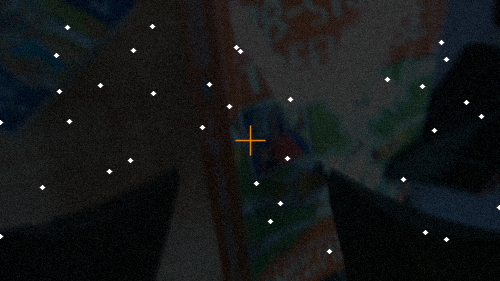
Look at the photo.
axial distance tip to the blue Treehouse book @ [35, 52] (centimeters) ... 13
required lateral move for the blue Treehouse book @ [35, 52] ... left
